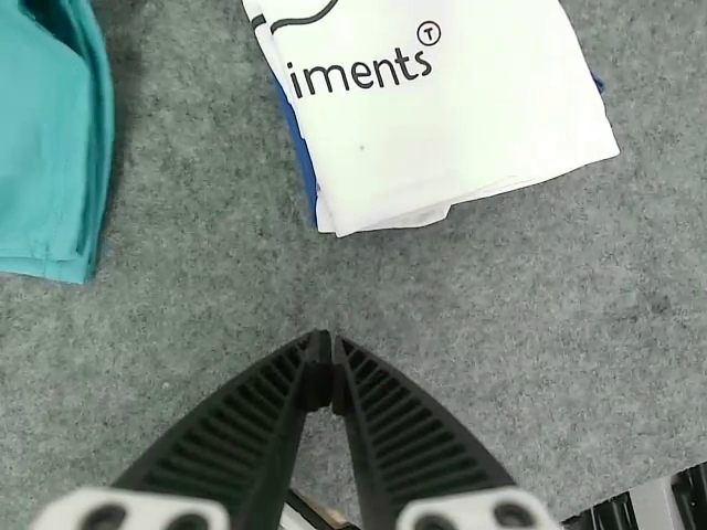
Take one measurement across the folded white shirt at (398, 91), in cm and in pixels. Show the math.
Real size ≈ 14.7 cm
Opposite edges: (289, 127), (576, 35)
Size in the image = sqrt((576 - 289)^2 + (127 - 35)^2) = 301 px
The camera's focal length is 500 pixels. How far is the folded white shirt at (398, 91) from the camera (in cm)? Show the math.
Depth = focal length * real size / size in the image = 500 * 14.7 / 301 = 24.4 cm
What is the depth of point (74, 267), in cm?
24.0
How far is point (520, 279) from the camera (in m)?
0.285
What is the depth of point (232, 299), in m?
0.255
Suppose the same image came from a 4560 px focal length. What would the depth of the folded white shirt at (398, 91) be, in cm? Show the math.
Depth = focal length * real size / size in the image = 4560 * 14.7 / 301 = 222.7 cm
